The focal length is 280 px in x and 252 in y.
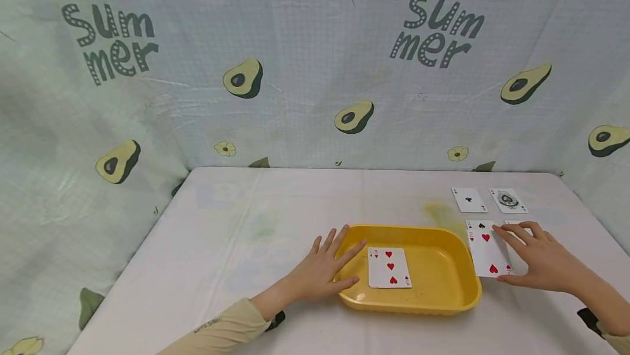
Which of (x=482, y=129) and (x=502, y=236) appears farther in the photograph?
(x=482, y=129)

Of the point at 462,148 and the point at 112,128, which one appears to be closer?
the point at 112,128

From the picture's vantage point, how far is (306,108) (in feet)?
2.119

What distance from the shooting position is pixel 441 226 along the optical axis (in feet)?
1.989

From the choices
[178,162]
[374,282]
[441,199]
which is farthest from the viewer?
[178,162]

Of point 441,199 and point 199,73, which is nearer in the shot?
point 199,73

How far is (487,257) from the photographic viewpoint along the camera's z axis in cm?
47.2

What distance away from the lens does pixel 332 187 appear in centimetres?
72.8

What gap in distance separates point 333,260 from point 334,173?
13.24 inches

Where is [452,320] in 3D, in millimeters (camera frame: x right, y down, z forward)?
(230, 265, 464)

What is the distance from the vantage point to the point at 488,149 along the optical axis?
691 mm

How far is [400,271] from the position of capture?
0.531m

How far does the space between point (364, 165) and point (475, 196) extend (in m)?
0.290

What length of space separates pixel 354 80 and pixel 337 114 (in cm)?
10.3

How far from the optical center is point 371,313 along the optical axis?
48.2 centimetres

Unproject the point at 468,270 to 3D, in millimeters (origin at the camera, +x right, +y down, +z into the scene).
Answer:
(296, 199, 528)

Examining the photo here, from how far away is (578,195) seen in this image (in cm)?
64.2

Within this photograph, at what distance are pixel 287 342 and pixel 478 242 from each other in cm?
37.0

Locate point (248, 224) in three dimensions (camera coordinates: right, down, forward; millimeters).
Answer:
(-146, 115, 641)

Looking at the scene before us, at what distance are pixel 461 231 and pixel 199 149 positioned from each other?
672 mm

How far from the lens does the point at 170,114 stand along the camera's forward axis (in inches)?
25.65

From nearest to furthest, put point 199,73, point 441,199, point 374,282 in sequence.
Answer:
point 374,282 < point 199,73 < point 441,199

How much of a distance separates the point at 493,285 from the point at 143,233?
70.1 centimetres
